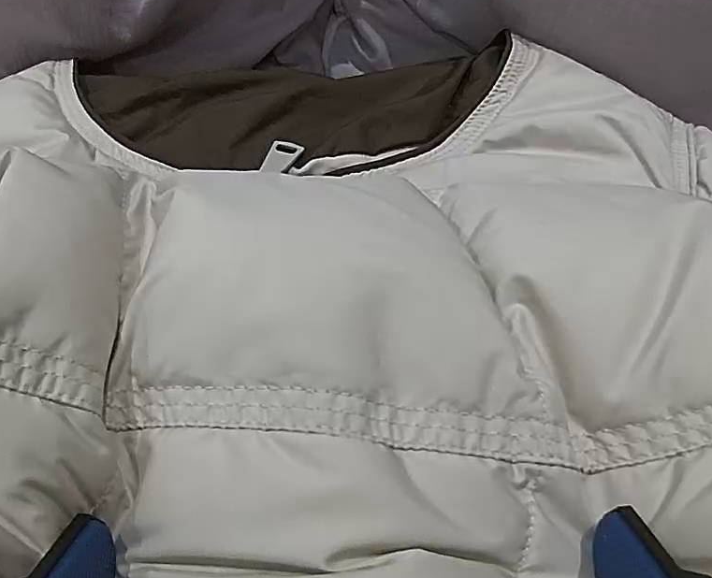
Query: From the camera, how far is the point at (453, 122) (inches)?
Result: The point at (453, 122) sits about 8.2 in away.
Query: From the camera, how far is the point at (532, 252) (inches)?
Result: The point at (532, 252) sits about 5.1 in away.
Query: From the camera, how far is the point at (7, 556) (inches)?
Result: The point at (7, 556) sits about 3.1 in away.
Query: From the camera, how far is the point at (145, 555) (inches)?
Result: The point at (145, 555) sits about 3.6 in away.
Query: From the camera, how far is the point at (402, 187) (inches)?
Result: The point at (402, 187) sits about 5.9 in away.
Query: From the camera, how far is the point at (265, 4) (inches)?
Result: The point at (265, 4) sits about 9.4 in away.
